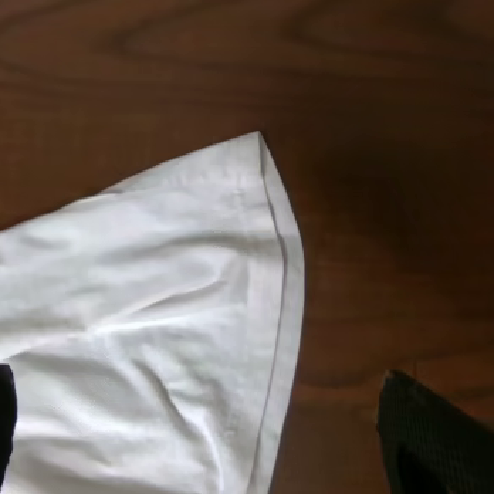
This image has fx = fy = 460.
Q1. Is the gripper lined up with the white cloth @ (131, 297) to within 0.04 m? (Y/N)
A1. N

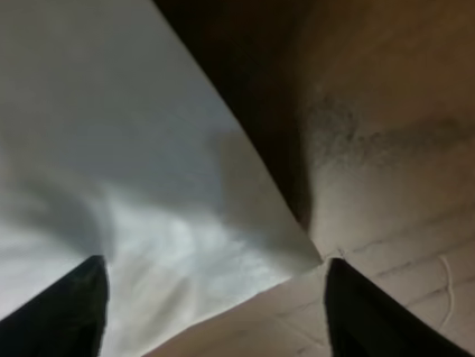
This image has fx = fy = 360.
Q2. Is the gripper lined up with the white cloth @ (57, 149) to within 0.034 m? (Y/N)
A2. N

